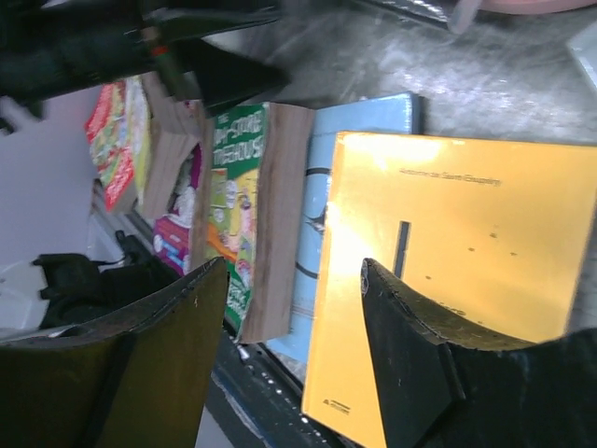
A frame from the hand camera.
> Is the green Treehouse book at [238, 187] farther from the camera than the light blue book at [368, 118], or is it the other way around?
green Treehouse book
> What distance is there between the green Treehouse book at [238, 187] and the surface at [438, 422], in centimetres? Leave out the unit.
28.4
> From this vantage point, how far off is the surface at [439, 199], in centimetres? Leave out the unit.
21.5
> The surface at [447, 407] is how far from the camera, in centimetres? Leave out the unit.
5.8
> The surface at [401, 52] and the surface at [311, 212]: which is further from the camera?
surface at [311, 212]
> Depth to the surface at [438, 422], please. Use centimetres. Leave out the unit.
6.5
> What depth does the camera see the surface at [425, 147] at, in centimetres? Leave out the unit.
21.7
